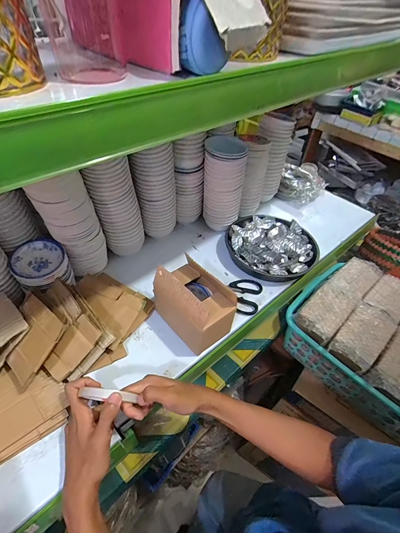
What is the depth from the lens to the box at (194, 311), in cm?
46.7
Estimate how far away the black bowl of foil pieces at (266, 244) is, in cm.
62.8
